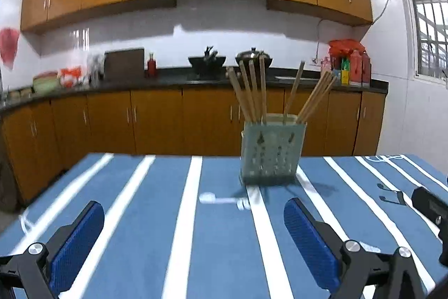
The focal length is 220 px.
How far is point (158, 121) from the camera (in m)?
1.57
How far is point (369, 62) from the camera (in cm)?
154.8
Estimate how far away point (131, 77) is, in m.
1.95
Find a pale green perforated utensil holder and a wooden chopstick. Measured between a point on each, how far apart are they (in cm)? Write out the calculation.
Pale green perforated utensil holder: at (272, 147), depth ≈ 42.2 cm
Wooden chopstick: at (252, 111), depth ≈ 39.1 cm
Offset across the image ≈ 8.5 cm
Depth offset = 42.2 - 39.1 = 3.1 cm
Distance = sqrt(offset across the image^2 + depth offset^2) = sqrt(8.5^2 + 3.1^2) = 9.0 cm
